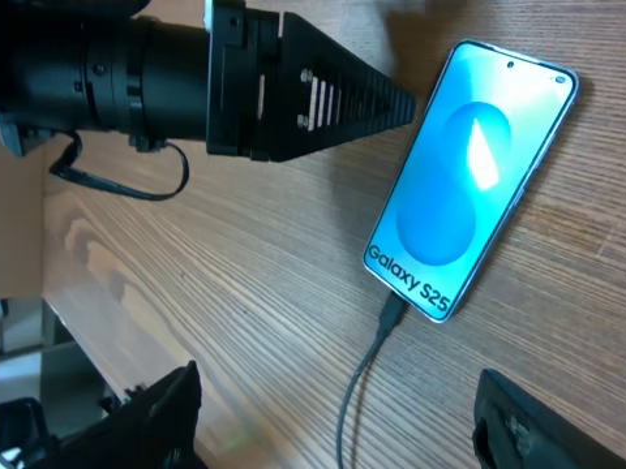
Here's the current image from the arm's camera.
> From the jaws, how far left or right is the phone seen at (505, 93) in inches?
3.3 inches to the right.
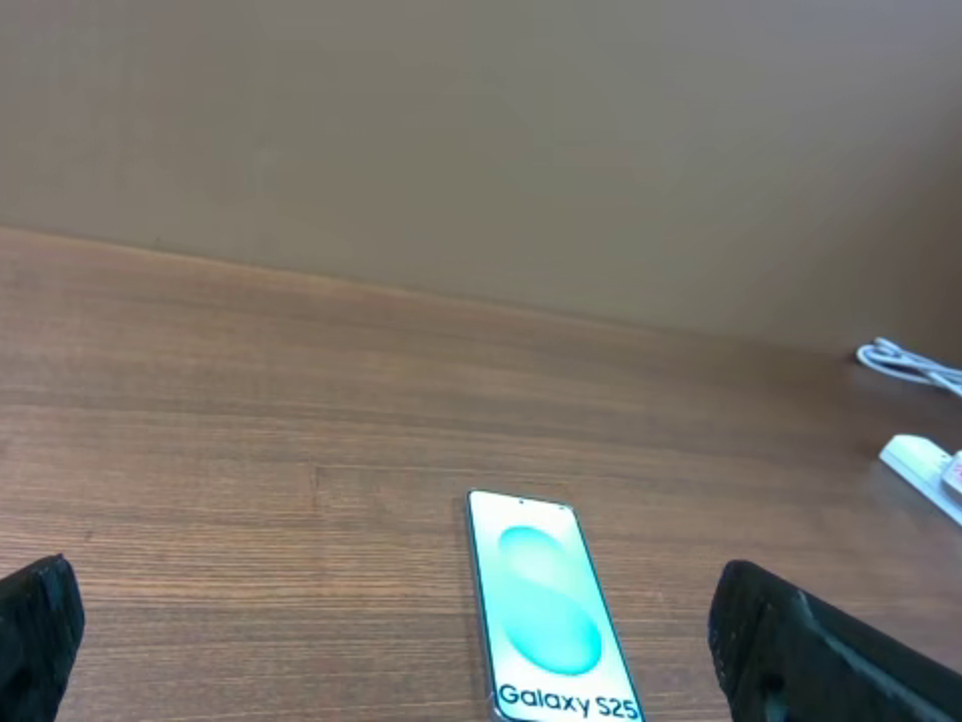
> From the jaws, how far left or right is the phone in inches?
2.8 inches to the right.
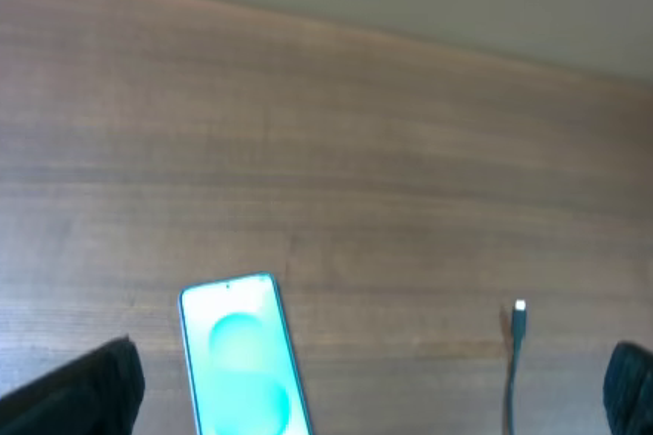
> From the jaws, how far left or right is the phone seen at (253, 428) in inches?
3.3 inches to the left.
